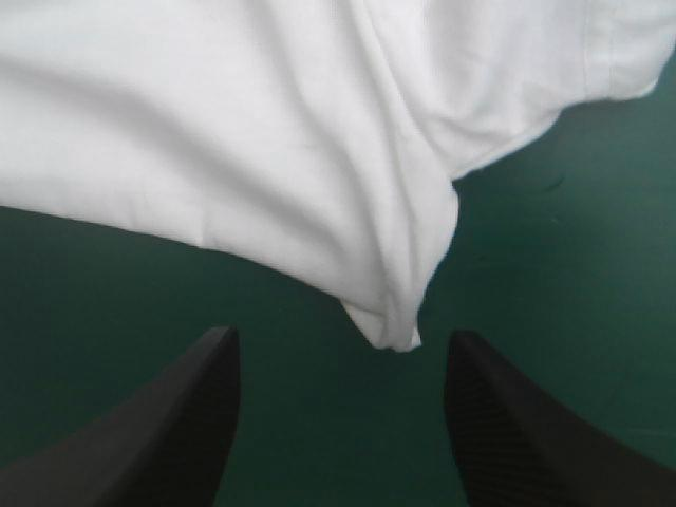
Give me the range from the camera to pixel (486, 292).
about 17.7 centimetres
What's the range from the camera to pixel (176, 97)?
about 17.3 centimetres
Distance from camera to pixel (223, 258): does it exceed 40 centimetres? Write 1 for yes and 0 for no.
0
What depth does the camera see pixel (454, 158) at?
about 15.9 centimetres
Say which is nearer to the lens: pixel (257, 106) or pixel (50, 354).
pixel (257, 106)
dist pixel (257, 106) to pixel (223, 258)?
about 6.1 centimetres
